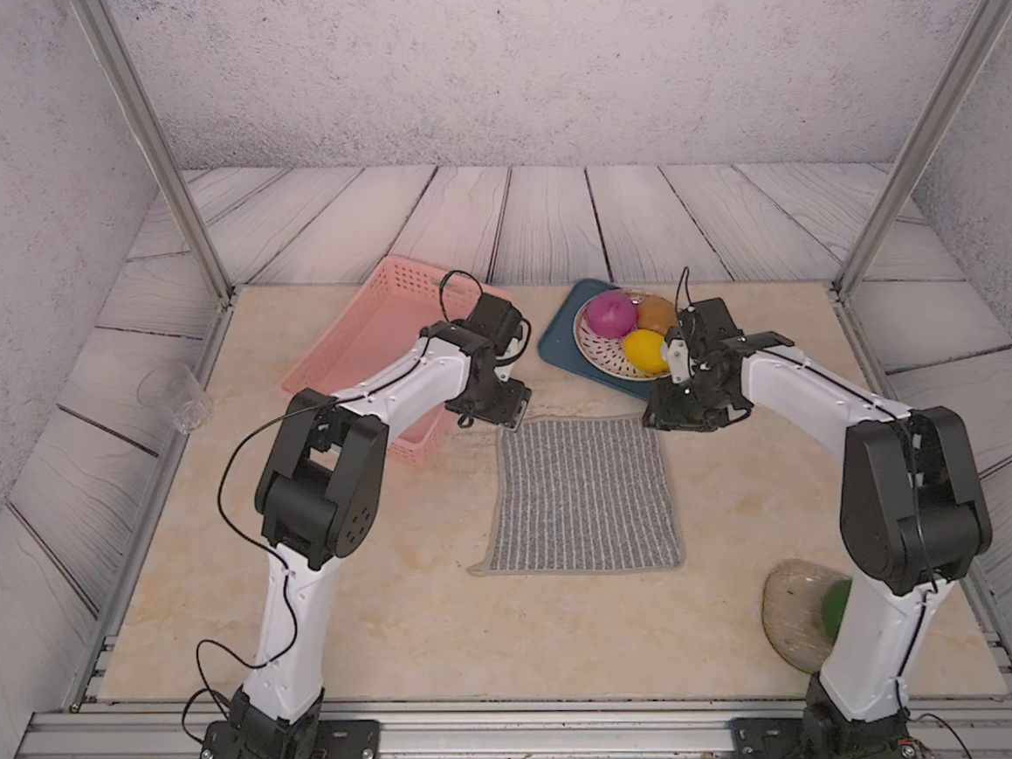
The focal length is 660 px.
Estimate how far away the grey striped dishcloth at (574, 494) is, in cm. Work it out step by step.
True span ~ 23.8 cm
Edge pixels: (571, 416), (577, 572)
Span in the image = sqrt((577 - 571)**2 + (572 - 416)**2) = 156 px
Distance from the camera = focal length * true span / span in the image = 660 * 23.8 / 156 = 100.7 cm
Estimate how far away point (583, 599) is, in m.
0.867
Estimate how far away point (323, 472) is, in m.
0.592
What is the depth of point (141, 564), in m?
0.907
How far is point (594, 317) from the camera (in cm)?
112.4
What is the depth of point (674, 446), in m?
1.020
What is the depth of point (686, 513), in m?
0.947
